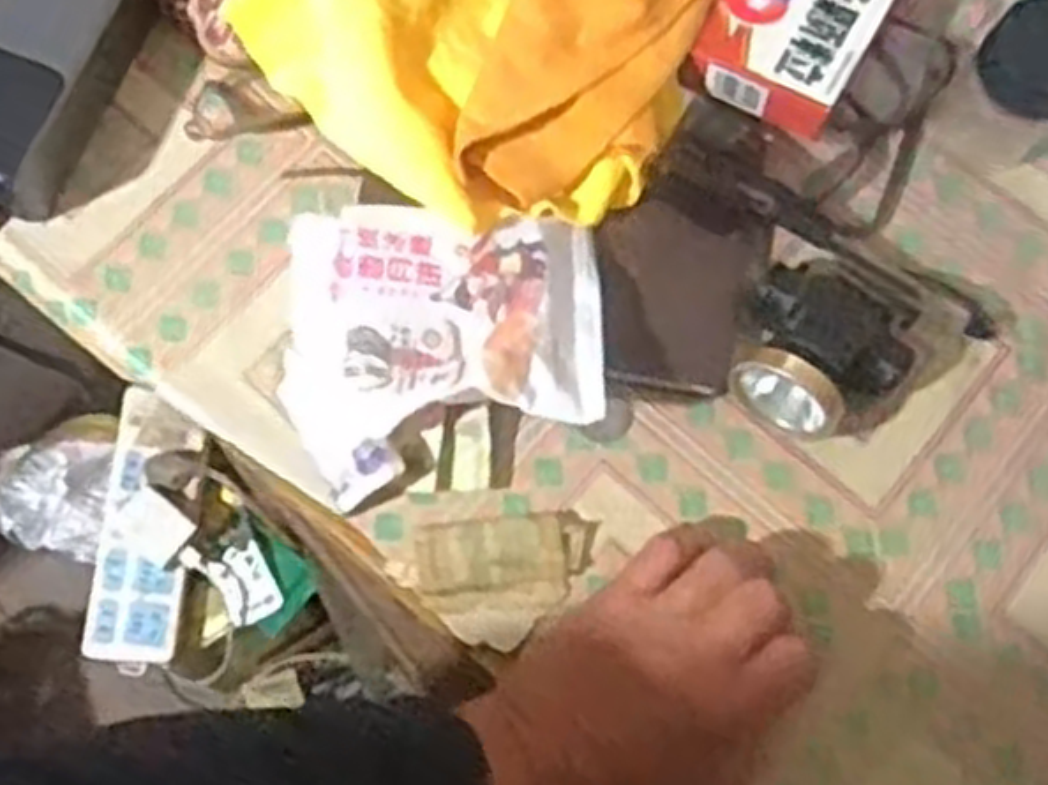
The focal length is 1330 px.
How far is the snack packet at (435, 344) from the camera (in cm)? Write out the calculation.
Edge pixels: (283, 358), (604, 358)
True size ≈ 13.5 cm
Size in pixels = 604 - 283 = 321 px
Distance from the camera = focal length * true size / size in pixels = 1330 * 13.5 / 321 = 55.9 cm
